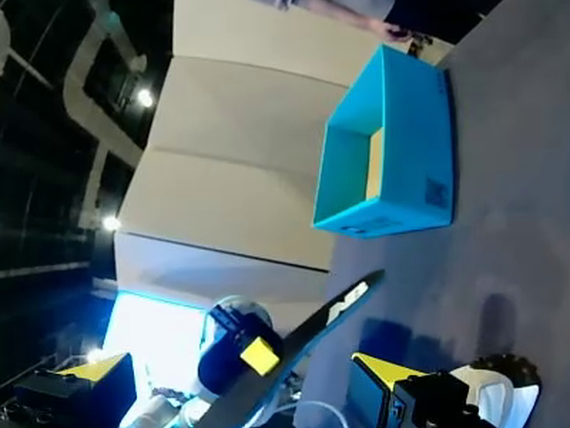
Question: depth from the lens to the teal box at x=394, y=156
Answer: about 41.8 cm

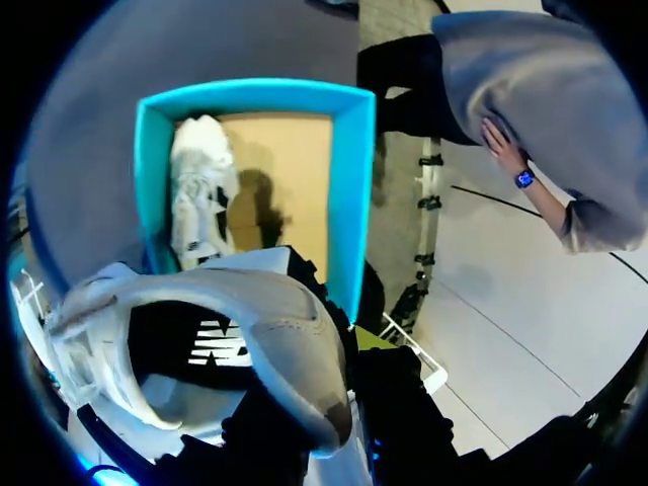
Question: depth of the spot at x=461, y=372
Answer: about 138.6 cm

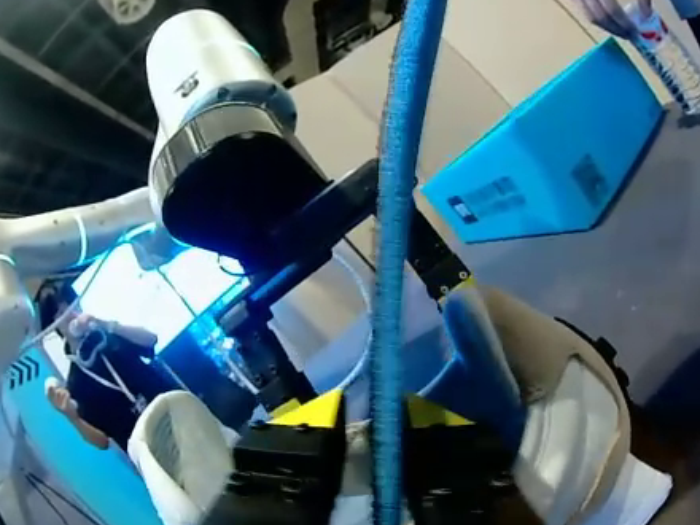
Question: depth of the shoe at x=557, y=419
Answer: about 7.1 cm

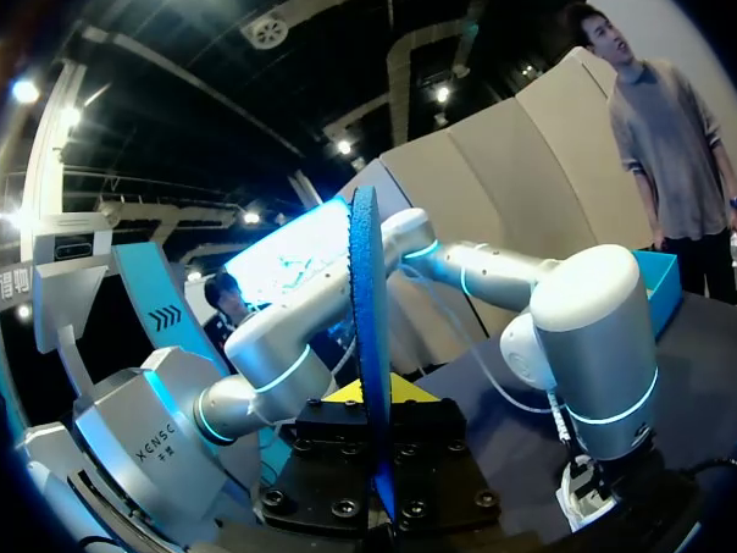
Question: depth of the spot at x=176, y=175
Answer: about 362.7 cm

